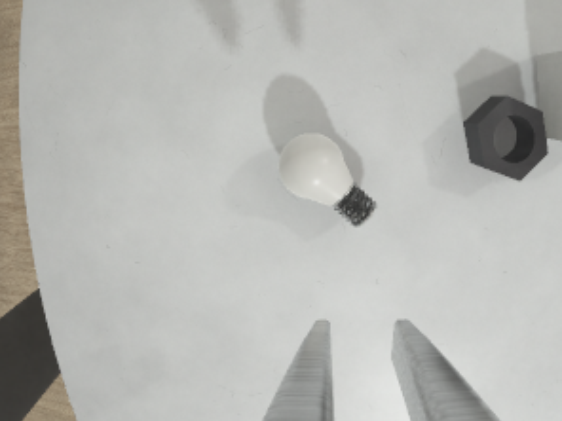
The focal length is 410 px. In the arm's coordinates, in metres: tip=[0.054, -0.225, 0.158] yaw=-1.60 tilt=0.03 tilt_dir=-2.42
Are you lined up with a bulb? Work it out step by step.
Bulb: at (323, 177)
Spot straight below the gripper: (342, 252)
Offset right in the image ≈ -0.011 m
Offset up in the image ≈ 0.047 m
Image right, in the arm's axes = (cos(yaw), sin(yaw)) = (cos(-1.60), sin(-1.60)) = (-0.029, -1.000)
Image up, in the arm's axes = (-sin(yaw), cos(yaw)) = (1.000, -0.029)
Move = offset right * image right + offset up * image up = -0.011 * (-0.029, -1.000) + 0.047 * (1.000, -0.029) = (0.047, 0.010) m
Target = tip + move = (0.054, -0.225) + (0.047, 0.010) = (0.101, -0.215) m
Distance to move = sqrt(0.047^2 + 0.010^2) = 0.048 m
Lined up (within 0.02 m)? 0.048 >= 0.02, so no
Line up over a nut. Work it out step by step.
Nut: at (524, 137)
Spot straight below the gripper: (342, 252)
Offset right in the image ≈ 0.096 m
Offset up in the image ≈ 0.068 m
Image right, in the arm's axes = (cos(yaw), sin(yaw)) = (cos(-1.60), sin(-1.60)) = (-0.029, -1.000)
Image up, in the arm's axes = (-sin(yaw), cos(yaw)) = (1.000, -0.029)
Move = offset right * image right + offset up * image up = 0.096 * (-0.029, -1.000) + 0.068 * (1.000, -0.029) = (0.065, -0.098) m
Target = tip + move = (0.054, -0.225) + (0.065, -0.098) = (0.119, -0.323) m
Distance to move = sqrt(0.065^2 + (-0.098)^2) = 0.118 m
Already lined up (within 0.02 m)? 0.118 >= 0.02, so no
